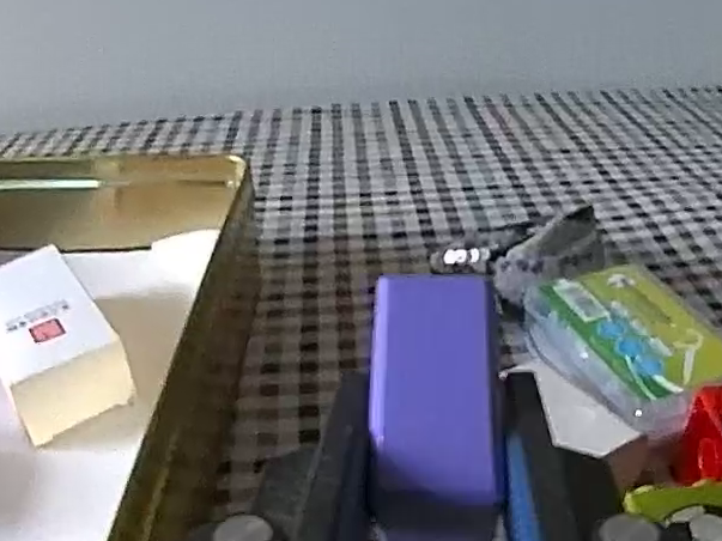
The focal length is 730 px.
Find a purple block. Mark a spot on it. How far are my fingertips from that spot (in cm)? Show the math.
Where the fingertips would meet: at (433, 399), depth ~ 13.1 cm
Purple block: at (431, 372), depth ~ 10.6 cm
Ahead = object depth - fingertip depth = 10.6 - 13.1 = -2.5 cm
Right of the fingertips ~ 0.0 cm
Down from the fingertips ~ -1.1 cm
Total distance = sqrt(ahead**2 + right**2 + down**2) = sqrt((-2.5)**2 + 0.0**2 + (-1.1)**2) = 2.7 cm
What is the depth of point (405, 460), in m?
0.098
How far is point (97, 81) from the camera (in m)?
0.492
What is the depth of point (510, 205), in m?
0.375
